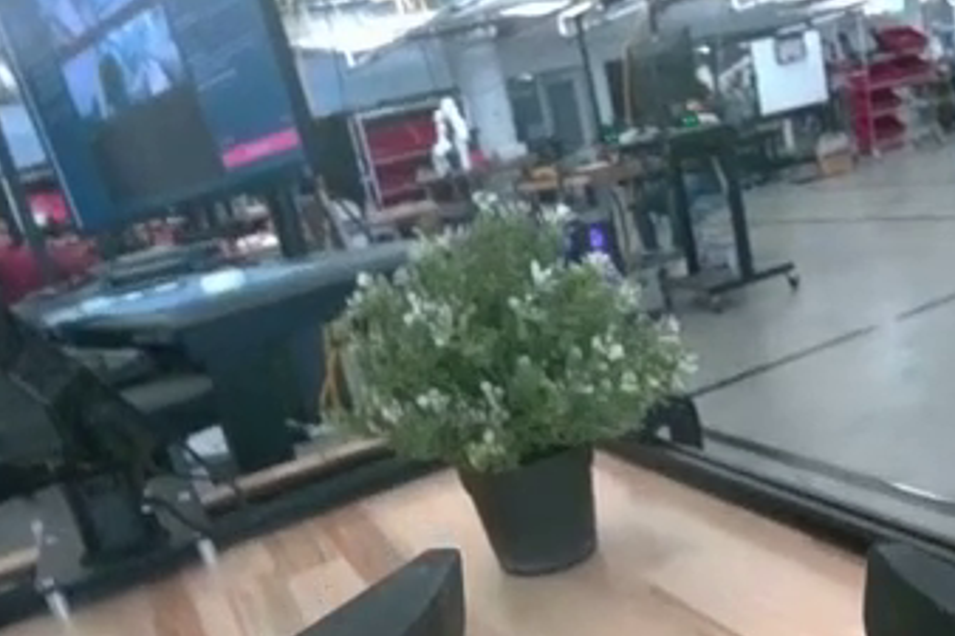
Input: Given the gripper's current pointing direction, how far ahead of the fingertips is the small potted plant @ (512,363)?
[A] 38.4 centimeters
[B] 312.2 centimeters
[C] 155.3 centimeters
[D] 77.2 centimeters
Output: A
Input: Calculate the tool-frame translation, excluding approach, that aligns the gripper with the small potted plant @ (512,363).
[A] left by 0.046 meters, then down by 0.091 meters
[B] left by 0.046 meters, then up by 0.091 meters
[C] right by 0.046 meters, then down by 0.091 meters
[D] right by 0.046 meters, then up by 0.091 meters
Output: A
